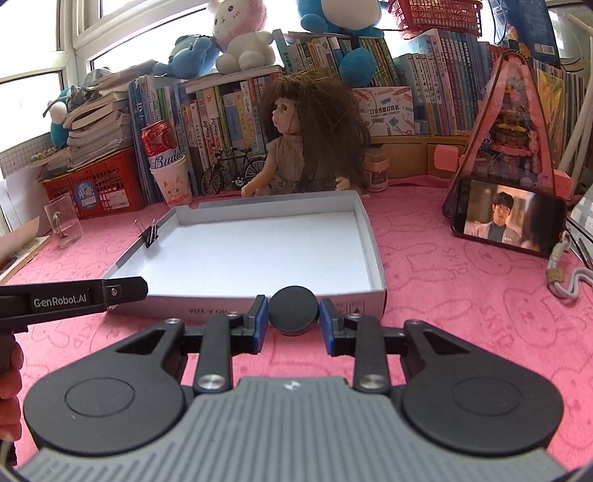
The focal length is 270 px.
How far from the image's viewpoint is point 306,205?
1.362 feet

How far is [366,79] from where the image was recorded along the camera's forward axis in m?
0.451

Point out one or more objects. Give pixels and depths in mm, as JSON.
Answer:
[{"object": "pink bunny-print cloth", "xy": [463, 296], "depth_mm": 228}, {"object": "black round cap", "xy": [294, 311], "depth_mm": 139}, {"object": "phone", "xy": [508, 221], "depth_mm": 273}]

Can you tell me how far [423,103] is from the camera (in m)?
0.453

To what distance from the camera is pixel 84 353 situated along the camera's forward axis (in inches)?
8.14

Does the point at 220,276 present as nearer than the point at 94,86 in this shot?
Yes

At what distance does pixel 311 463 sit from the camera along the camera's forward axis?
0.034 m

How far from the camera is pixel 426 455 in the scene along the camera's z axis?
0.032 meters

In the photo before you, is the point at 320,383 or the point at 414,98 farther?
the point at 414,98

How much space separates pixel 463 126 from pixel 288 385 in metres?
0.619

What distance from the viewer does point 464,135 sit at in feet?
1.556

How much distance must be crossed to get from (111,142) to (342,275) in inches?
21.69

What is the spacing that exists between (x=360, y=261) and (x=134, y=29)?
36.11 inches

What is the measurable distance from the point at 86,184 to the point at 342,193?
638 mm

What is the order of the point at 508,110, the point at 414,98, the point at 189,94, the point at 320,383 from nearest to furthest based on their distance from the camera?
the point at 320,383, the point at 508,110, the point at 414,98, the point at 189,94

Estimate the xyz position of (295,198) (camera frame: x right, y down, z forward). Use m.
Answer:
(0.003, -0.057, 0.414)

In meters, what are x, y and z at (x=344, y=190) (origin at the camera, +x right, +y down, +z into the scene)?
(0.075, -0.067, 0.401)

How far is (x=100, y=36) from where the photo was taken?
0.567m
